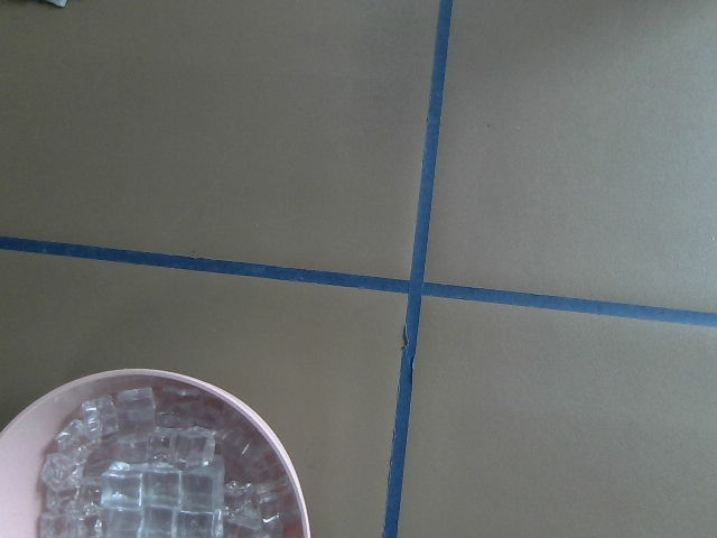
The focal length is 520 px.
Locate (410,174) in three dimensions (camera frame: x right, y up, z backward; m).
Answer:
(0.040, 0.073, -0.405)

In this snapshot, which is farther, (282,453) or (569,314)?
(569,314)

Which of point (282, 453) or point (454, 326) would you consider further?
point (454, 326)

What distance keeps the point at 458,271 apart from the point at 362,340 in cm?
9.0

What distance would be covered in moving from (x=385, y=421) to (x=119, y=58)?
14.09 inches

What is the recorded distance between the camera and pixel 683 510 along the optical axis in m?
0.38

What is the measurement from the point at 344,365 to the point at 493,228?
0.510 ft

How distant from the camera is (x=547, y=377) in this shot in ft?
1.27

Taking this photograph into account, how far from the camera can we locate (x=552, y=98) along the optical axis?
0.41 meters

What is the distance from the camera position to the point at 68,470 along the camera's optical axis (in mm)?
340

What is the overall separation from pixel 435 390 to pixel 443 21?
291mm

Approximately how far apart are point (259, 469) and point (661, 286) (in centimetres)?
32.2

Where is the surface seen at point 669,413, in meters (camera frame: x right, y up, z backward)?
(0.230, -0.108, -0.384)

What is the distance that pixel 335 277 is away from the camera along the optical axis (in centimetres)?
39.8

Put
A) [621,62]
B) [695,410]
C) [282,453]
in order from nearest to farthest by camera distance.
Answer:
1. [282,453]
2. [695,410]
3. [621,62]

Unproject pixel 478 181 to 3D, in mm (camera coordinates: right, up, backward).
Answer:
(93, 67, -403)

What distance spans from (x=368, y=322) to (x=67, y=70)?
12.49 inches

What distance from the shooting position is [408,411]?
1.272 feet

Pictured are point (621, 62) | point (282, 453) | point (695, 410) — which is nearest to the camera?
point (282, 453)

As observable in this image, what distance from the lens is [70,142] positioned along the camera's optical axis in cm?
41.3

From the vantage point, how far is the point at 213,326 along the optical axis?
397mm

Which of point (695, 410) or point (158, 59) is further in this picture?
point (158, 59)

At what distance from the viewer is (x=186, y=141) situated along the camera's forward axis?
0.41 metres
